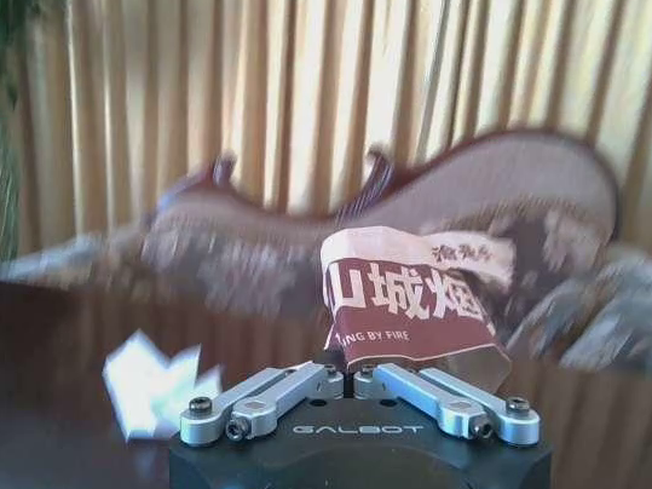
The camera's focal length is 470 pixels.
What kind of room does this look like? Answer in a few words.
A living room
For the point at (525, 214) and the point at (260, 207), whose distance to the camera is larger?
the point at (260, 207)
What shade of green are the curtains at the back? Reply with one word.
Beige
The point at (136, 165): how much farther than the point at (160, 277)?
0.89 meters
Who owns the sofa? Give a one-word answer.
Unknown
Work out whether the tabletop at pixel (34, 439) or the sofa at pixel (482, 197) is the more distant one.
the sofa
